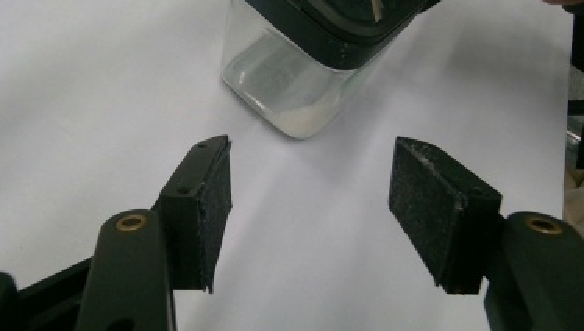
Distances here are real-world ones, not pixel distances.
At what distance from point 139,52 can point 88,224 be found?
0.339 ft

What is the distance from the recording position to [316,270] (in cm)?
17.3

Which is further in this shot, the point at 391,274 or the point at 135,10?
the point at 135,10

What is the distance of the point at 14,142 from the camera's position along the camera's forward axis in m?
0.157

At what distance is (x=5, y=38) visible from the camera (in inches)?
6.93

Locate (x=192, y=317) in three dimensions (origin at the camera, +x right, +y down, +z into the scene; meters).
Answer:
(-0.044, 0.067, 0.149)

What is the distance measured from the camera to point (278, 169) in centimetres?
18.9

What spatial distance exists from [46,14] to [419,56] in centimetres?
24.8

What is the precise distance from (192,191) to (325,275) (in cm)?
11.8

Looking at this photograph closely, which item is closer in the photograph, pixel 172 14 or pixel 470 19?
pixel 172 14

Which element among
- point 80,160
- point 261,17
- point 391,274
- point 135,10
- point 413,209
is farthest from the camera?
point 135,10

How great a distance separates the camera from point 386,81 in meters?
0.237

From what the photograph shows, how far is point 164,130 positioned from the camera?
18.0 centimetres

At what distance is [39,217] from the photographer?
148 mm

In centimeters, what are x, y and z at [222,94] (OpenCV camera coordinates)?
(-4.1, -4.2, 19.8)

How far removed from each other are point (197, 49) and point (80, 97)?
72 mm

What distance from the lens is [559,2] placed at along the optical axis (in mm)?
207

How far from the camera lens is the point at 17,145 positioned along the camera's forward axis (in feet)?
0.515

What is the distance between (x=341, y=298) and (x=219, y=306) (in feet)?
0.196

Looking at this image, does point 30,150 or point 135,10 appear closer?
point 30,150

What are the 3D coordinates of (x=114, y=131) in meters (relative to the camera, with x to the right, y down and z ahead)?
(-0.093, -0.018, 0.172)

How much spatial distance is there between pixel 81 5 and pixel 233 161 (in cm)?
13.5

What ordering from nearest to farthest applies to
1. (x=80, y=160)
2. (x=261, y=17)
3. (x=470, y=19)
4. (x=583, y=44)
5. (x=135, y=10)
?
(x=261, y=17) < (x=80, y=160) < (x=135, y=10) < (x=470, y=19) < (x=583, y=44)
